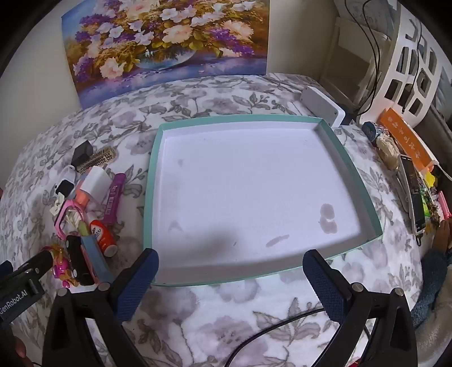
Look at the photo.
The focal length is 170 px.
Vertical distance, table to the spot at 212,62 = 4.0 centimeters
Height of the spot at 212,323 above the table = 0.0 centimeters
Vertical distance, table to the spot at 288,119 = 2.2 centimeters
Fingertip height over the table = 5.6 centimeters
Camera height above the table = 18.7 centimeters
